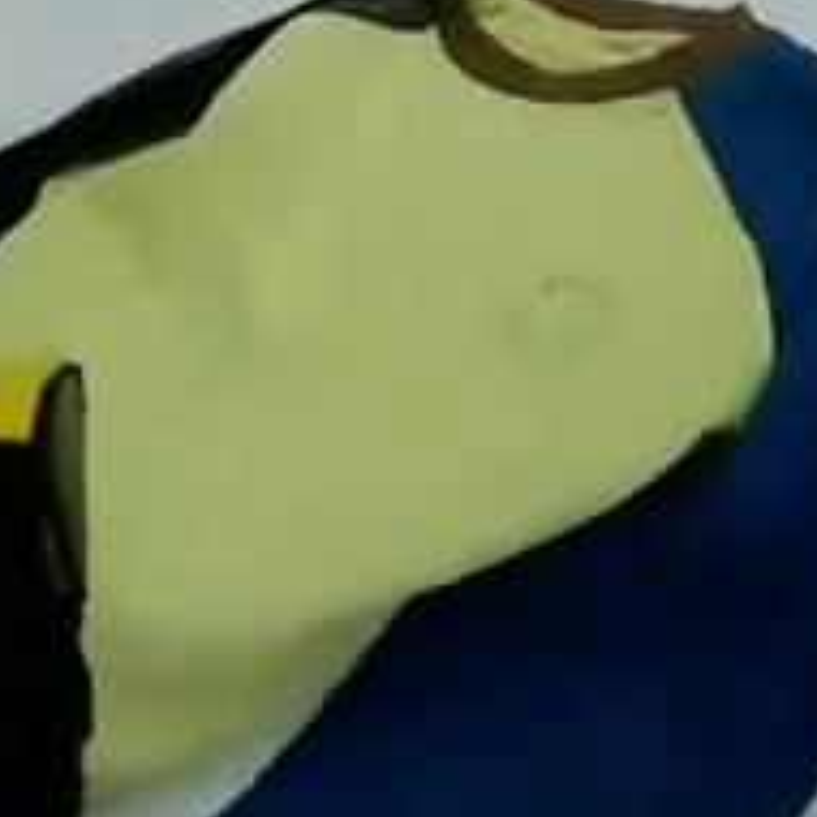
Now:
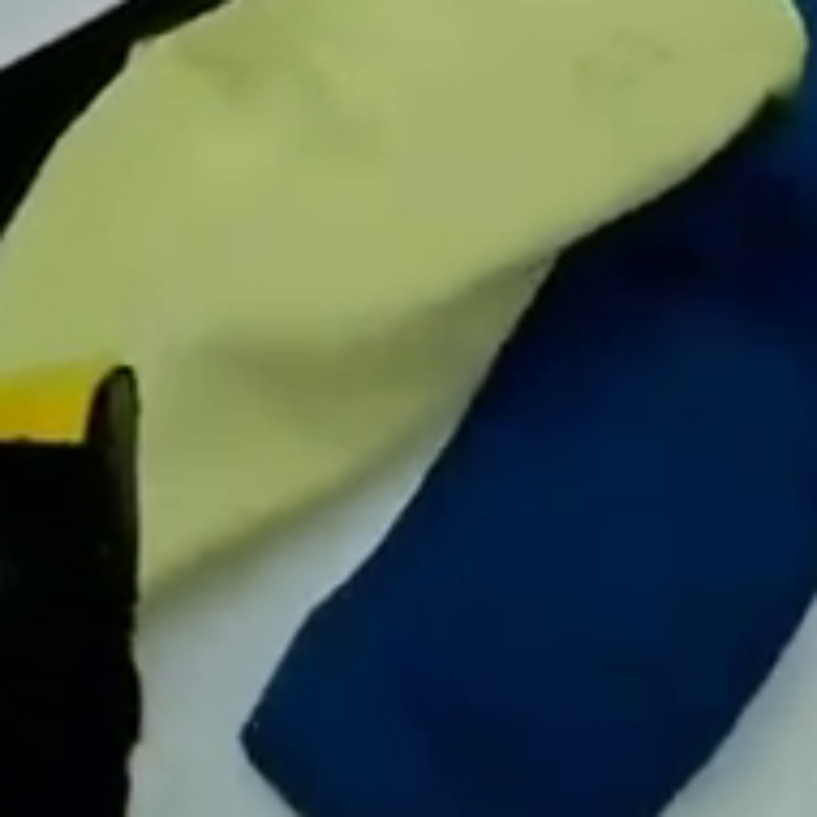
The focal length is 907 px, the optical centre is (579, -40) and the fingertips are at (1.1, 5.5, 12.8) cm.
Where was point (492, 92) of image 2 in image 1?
[413, 326]
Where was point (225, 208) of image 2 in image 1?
[111, 409]
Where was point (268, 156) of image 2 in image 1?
[165, 353]
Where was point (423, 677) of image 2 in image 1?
out of view
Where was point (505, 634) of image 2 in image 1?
out of view
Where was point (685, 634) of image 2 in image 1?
out of view
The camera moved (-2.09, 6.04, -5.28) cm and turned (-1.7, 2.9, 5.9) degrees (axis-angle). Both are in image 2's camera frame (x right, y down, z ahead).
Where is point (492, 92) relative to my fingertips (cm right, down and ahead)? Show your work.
In image 1: (413, 326)
Lens distortion: too large to triangulate
Estimated depth: about 30.1 cm
Right of the camera = (x - centre x) * depth / focal length = (492 - 579) * 30.1 / 907 = -2.9 cm
Down from the camera = (y - centre y) * depth / focal length = (92 - (-40)) * 30.1 / 907 = 4.4 cm
From the fingertips = (right, down, depth) - fingertips = (-2.9, 4.4, 30.1) - (1.1, 5.5, 12.8) = (-4.0, -1.1, 17.3) cm
Would closing now pinch that exact spot? no
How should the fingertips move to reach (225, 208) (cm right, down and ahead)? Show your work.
In image 1: (111, 409)
Lens distortion: too large to triangulate
Estimated depth: about 27.2 cm
Right of the camera: about -11.5 cm
Down from the camera: about 8.1 cm
From the fingertips = (right, down, depth) - fingertips = (-11.5, 8.1, 27.2) - (1.1, 5.5, 12.8) = (-12.6, 2.6, 14.4) cm
Would closing now pinch that exact spot? no
